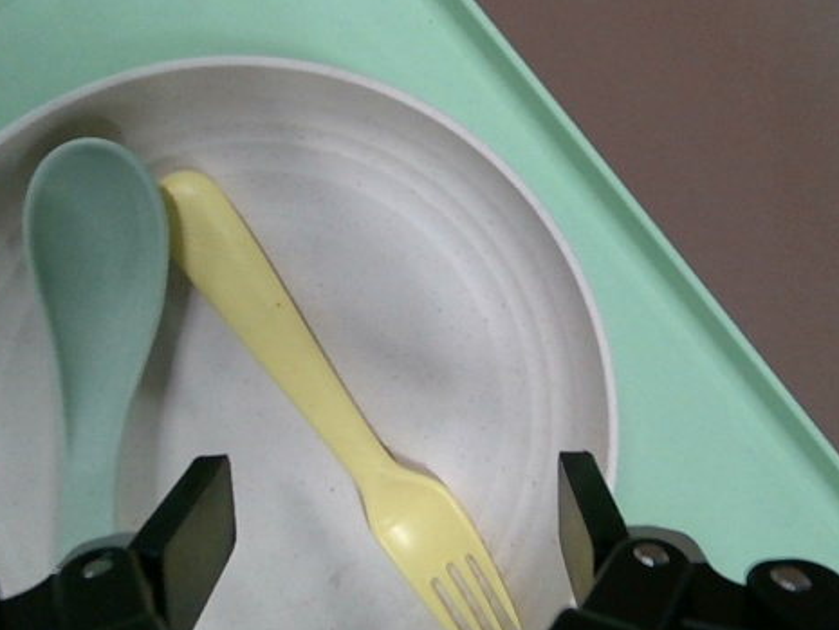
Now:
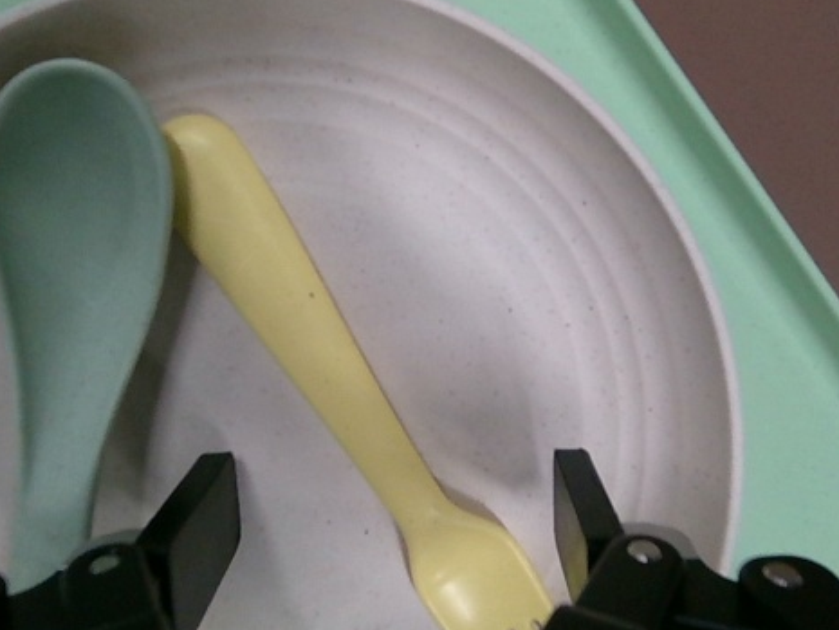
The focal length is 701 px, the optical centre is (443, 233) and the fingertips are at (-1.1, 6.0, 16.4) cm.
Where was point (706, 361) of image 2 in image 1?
[588, 344]
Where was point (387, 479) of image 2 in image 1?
[345, 447]
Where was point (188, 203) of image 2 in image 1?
[181, 238]
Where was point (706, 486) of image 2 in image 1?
[594, 440]
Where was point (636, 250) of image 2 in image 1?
[532, 257]
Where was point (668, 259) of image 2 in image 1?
[556, 265]
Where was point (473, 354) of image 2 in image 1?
[411, 346]
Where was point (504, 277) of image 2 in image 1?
[433, 283]
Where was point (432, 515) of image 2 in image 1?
[382, 474]
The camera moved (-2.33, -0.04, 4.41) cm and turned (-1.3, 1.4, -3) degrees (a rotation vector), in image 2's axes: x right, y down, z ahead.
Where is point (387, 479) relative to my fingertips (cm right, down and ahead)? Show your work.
In image 1: (345, 447)
Lens distortion: small
Corrected for the turn = (345, 447) rotated by (1.3, -1.4, 3) degrees = (318, 425)
Disparity in x = 318 - 387 = -69 px
Pixels from centre = 318 - 443 = -125 px
Depth = (focal length * move right - pixels from centre * move ahead) / disparity = (701 * (-2.33) - (-125) * 4.41) / (-69) = (-1633.33 - (-551.25)) / (-69) = -1082.08 / (-69) = 15.7 cm
Right of the camera = (x - centre x) * depth / focal length = (387 - 443) * 15.7 / 701 = -1.3 cm
Down from the camera = (y - centre y) * depth / focal length = (479 - 233) * 15.7 / 701 = 5.5 cm
Offset = (right, down, depth) - fingertips = (-1.3, 5.5, 15.7) - (-1.1, 6.0, 16.4) = (-0.2, -0.5, -0.7) cm
Is that point where the fingertips would close? yes
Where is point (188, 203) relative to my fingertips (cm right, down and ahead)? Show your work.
In image 1: (181, 238)
Lens distortion: small
Corrected for the turn = (181, 238) rotated by (1.3, -1.4, 3) degrees = (162, 208)
Disparity in x = 162 - 188 = -26 px
Pixels from centre = 162 - 443 = -281 px
Depth = (focal length * move right - pixels from centre * move ahead) / disparity = (701 * (-2.33) - (-281) * 4.41) / (-26) = (-1633.33 - (-1239.21)) / (-26) = -394.12 / (-26) = 15.2 cm
Right of the camera = (x - centre x) * depth / focal length = (188 - 443) * 15.2 / 701 = -5.5 cm
Down from the camera = (y - centre y) * depth / focal length = (203 - 233) * 15.2 / 701 = -0.7 cm
Offset = (right, down, depth) - fingertips = (-5.5, -0.7, 15.2) - (-1.1, 6.0, 16.4) = (-4.4, -6.7, -1.2) cm
Is that point where the fingertips would close? no
